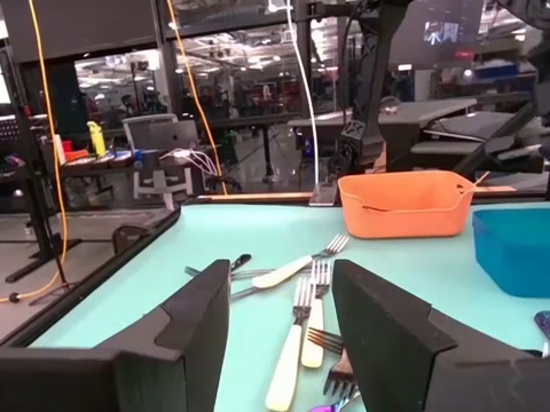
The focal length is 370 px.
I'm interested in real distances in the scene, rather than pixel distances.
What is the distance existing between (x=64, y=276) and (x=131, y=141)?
989mm

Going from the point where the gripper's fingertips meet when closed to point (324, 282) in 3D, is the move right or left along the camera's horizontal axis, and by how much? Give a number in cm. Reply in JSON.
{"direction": "right", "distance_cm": 6.3}

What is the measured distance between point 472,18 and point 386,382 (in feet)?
4.775

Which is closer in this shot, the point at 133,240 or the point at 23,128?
the point at 133,240

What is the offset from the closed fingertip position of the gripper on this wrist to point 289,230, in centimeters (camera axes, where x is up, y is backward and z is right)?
(-2.5, -57.2, 2.3)

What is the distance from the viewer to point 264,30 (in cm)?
343.4

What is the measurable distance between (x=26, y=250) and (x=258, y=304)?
3.290m

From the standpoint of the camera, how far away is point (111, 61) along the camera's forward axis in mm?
3386

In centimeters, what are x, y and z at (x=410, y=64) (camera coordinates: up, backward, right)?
(39.9, -107.7, 38.0)

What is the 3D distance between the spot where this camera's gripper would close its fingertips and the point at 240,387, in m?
0.258

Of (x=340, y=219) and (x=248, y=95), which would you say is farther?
(x=248, y=95)

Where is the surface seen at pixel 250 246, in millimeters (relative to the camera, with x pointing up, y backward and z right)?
(-69, -624, -43)

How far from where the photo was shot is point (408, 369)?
0.222 ft

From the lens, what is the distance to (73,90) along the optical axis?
3422mm

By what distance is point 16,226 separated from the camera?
11.556 ft

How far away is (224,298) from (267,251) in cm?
51.6

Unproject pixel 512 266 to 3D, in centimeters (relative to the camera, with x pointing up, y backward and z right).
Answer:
(-6.7, -42.7, 26.1)

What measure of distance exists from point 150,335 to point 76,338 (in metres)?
0.419

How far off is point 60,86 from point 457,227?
3.848 metres

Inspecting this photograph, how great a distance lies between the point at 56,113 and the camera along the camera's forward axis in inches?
135.52

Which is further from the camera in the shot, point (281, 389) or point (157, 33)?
point (157, 33)

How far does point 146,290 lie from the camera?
50.1cm

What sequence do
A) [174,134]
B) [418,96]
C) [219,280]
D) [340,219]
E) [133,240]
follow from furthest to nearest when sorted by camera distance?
1. [174,134]
2. [418,96]
3. [340,219]
4. [133,240]
5. [219,280]

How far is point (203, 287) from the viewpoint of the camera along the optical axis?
0.083 metres

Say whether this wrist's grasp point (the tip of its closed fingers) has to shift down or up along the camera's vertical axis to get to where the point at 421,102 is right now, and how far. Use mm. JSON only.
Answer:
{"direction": "up", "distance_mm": 395}

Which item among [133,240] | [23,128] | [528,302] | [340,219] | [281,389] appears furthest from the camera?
[23,128]

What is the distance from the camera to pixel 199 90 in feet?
11.565
